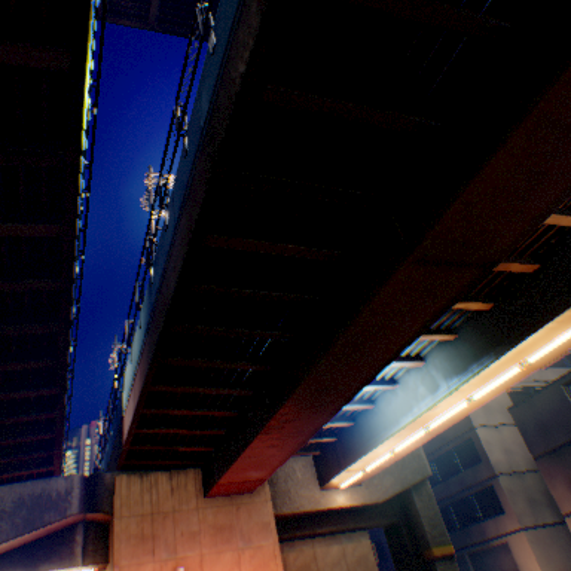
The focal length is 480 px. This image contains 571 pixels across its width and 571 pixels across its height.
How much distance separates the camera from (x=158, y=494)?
20.2 meters

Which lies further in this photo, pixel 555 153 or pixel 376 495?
pixel 376 495

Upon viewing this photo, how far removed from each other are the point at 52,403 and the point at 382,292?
11.2 metres

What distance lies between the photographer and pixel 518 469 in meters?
35.6

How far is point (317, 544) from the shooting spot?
24.5m

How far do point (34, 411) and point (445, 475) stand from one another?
3342cm

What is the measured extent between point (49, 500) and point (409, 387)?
14.1 meters

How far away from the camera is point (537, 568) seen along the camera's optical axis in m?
32.3

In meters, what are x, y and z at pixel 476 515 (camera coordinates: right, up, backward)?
(12.61, -15.01, -36.55)

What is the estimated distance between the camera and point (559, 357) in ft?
149

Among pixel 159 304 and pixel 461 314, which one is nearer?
pixel 159 304

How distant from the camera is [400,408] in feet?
58.7

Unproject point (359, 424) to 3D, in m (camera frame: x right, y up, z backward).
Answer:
(2.76, -5.26, -20.31)

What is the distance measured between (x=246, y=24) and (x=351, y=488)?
21.8m

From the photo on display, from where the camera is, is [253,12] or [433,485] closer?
[253,12]

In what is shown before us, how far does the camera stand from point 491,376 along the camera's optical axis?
15216 mm

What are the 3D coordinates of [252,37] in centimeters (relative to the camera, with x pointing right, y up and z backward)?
(-48, 352, -624)

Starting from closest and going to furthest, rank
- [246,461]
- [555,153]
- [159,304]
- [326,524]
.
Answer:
[555,153] → [159,304] → [246,461] → [326,524]

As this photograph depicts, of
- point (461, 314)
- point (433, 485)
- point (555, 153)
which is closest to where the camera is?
point (555, 153)

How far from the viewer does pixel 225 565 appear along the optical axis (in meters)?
19.8

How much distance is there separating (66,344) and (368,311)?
24.0ft

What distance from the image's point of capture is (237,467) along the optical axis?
18.1 metres

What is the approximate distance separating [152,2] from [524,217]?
1805 cm
